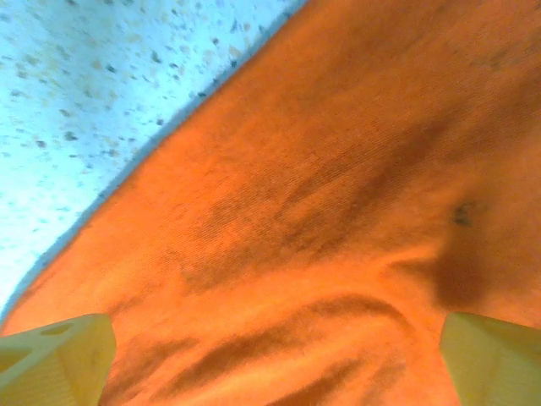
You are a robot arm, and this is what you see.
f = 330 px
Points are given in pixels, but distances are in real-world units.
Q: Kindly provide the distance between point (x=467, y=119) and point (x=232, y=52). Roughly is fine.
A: 7 centimetres.
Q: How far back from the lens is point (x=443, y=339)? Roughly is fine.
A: 9 centimetres.
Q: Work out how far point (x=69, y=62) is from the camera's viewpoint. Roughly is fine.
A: 11 centimetres.
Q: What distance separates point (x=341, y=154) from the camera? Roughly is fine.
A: 10 centimetres.
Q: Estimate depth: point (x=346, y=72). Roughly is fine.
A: 9 centimetres.
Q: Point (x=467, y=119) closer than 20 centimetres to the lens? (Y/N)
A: Y.
